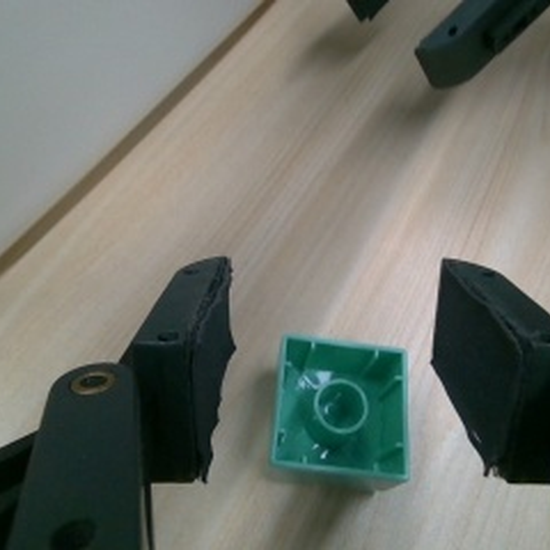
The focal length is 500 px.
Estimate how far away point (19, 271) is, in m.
0.151
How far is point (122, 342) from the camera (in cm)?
14.3
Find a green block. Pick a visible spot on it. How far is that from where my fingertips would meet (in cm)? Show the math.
Where the fingertips would meet: pixel (335, 308), depth ≈ 11.4 cm
Green block: pixel (342, 381), depth ≈ 12.1 cm
Forward = object depth - fingertip depth = 12.1 - 11.4 = 0.7 cm
Right of the fingertips ≈ 0.2 cm
Down from the fingertips ≈ 1.8 cm
Total distance = √(forward² + right² + down²) = √(0.7² + 0.2² + 1.8²) = 1.9 cm
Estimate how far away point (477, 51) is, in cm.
15.2
